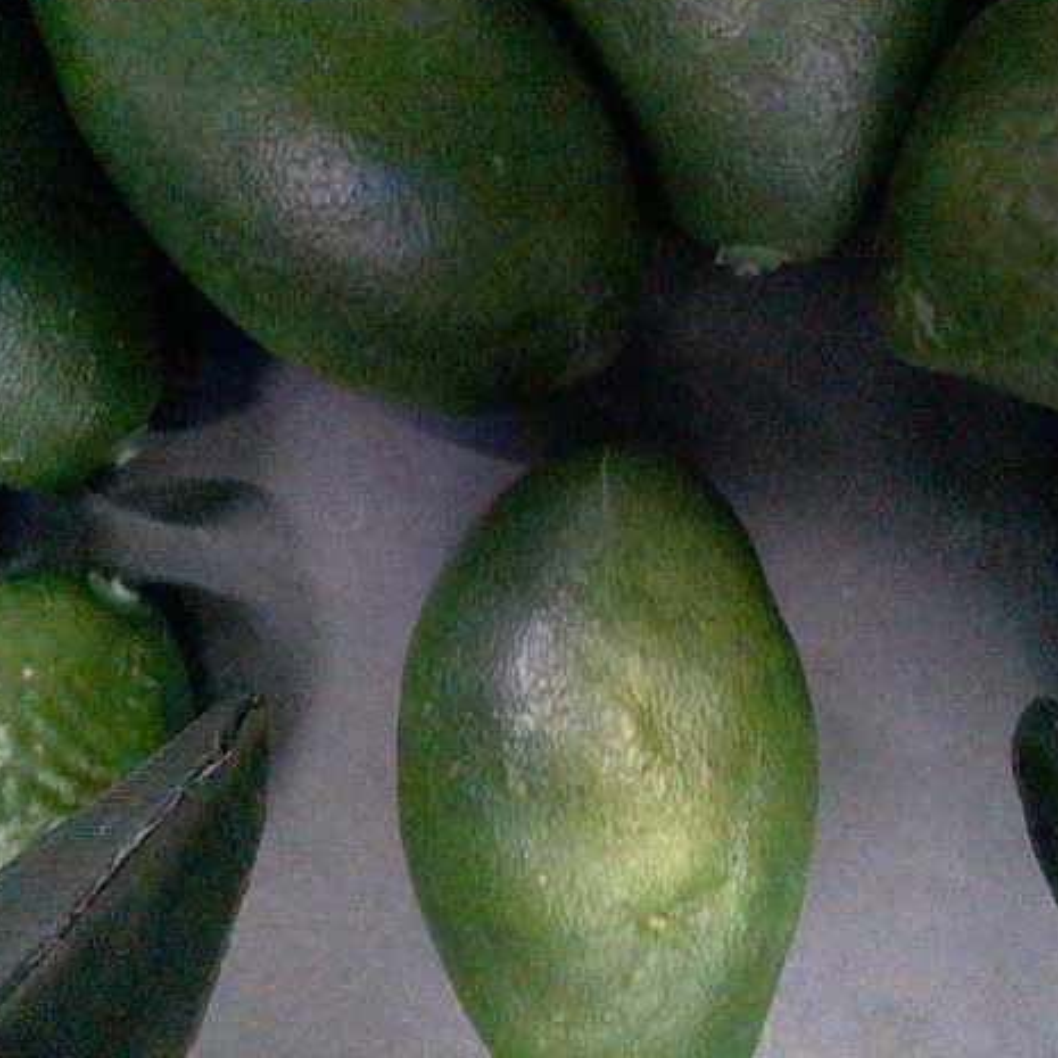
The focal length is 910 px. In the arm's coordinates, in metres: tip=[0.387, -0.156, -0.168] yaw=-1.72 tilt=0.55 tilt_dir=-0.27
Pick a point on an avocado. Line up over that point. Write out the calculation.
Avocado: at (608, 751)
Where the gripper would land: (633, 719)
Error right in the picture ≈ -0.003 m
Error up in the picture ≈ -0.003 m
Picture right, in the arm's axes = (cos(yaw), sin(yaw)) = (cos(-1.72), sin(-1.72)) = (-0.149, -0.989)
Picture up, in the arm's axes = (-sin(yaw), cos(yaw)) = (0.989, -0.149)
Move = error right × picture right + error up × picture up = -0.003 × (-0.149, -0.989) + (-0.003) × (0.989, -0.149) = (-0.003, 0.003) m
Goal = tip + move = (0.387, -0.156) + (-0.003, 0.003) = (0.384, -0.153) m
Length of the move = √((-0.003)² + 0.003²) = 0.004 m
Lined up before the move (within 0.02 m)? 0.004 < 0.02, so yes
